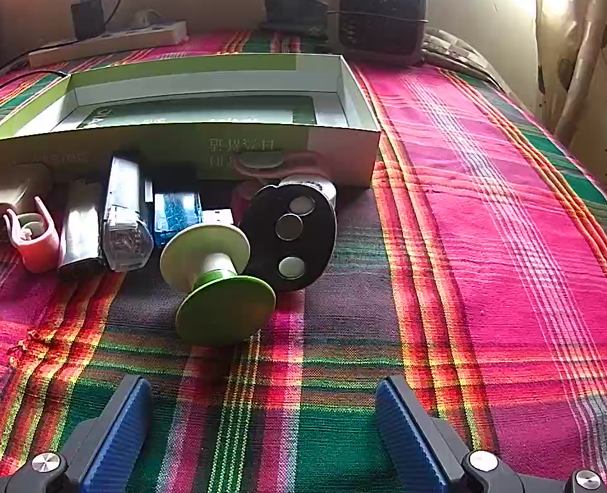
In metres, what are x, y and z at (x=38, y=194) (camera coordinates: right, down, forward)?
(-0.148, -0.033, 0.186)

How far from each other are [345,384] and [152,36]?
555mm

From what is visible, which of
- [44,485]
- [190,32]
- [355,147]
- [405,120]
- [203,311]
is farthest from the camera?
[190,32]

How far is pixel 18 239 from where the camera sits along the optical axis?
14.4 centimetres

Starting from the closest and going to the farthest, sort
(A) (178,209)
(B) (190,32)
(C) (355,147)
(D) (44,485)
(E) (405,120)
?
(D) (44,485) → (A) (178,209) → (C) (355,147) → (E) (405,120) → (B) (190,32)

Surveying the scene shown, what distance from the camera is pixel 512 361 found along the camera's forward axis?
13.6cm

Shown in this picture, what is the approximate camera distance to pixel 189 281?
0.133 meters

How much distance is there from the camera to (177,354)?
0.423 feet

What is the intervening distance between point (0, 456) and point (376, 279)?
0.528ft

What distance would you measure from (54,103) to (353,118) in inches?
9.53

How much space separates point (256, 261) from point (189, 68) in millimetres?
231

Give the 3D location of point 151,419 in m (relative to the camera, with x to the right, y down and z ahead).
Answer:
(-0.047, 0.054, 0.109)

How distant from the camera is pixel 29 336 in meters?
0.126

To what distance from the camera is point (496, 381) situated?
0.129m

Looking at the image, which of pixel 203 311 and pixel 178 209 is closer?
pixel 203 311

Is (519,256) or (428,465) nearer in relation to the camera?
(428,465)

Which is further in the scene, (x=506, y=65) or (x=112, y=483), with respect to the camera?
(x=506, y=65)

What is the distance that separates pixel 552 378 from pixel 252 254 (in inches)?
5.21

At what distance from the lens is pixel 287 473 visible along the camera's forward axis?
101 millimetres

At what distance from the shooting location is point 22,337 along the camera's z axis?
0.125 metres

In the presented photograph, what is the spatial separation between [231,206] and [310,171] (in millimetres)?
43

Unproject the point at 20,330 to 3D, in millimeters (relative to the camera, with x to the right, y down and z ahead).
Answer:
(-115, 32, 128)

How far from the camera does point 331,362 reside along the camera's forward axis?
0.434 feet
